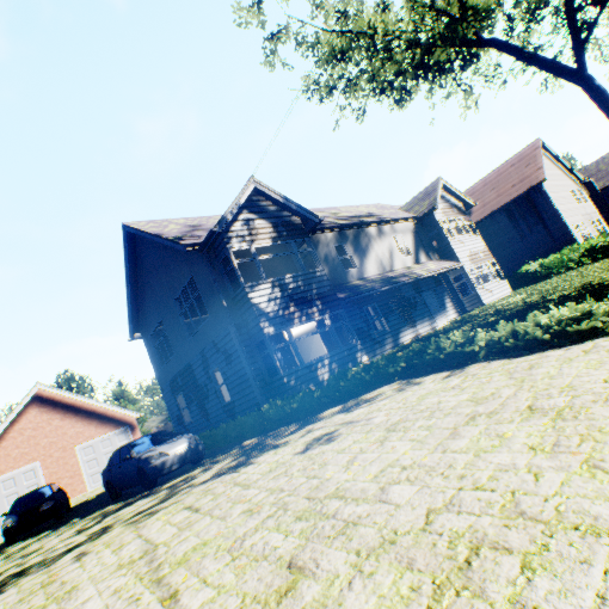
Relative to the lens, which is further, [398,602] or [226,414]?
[226,414]

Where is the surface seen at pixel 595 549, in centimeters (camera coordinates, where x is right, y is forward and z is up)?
(177, 239, -149)

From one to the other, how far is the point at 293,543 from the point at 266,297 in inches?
427

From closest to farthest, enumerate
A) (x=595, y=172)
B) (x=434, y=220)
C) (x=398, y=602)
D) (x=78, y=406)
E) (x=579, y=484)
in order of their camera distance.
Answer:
1. (x=398, y=602)
2. (x=579, y=484)
3. (x=434, y=220)
4. (x=78, y=406)
5. (x=595, y=172)

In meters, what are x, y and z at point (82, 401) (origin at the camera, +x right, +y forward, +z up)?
(-15.58, 26.71, -6.81)

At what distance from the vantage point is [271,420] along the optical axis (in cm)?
1277

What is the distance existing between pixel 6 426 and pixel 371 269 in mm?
24601

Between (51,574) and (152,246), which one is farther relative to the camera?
(152,246)

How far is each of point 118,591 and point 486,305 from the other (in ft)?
72.8

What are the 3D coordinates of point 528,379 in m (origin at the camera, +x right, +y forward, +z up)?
(3.62, 6.29, -1.20)

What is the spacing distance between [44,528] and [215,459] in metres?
9.40

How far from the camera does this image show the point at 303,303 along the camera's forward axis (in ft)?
49.7

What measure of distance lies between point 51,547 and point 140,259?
1408 cm

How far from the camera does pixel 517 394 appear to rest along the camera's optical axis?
573 centimetres

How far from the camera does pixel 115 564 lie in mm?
5055

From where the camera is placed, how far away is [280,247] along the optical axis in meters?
27.0

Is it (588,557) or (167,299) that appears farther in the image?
(167,299)

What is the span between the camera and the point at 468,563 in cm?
268

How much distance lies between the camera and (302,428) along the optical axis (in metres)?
9.50

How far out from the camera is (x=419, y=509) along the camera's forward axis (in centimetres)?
360

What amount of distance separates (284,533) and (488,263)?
25.5 meters

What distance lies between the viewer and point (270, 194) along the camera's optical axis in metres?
15.9

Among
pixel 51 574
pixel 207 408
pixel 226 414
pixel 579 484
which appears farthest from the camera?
pixel 207 408
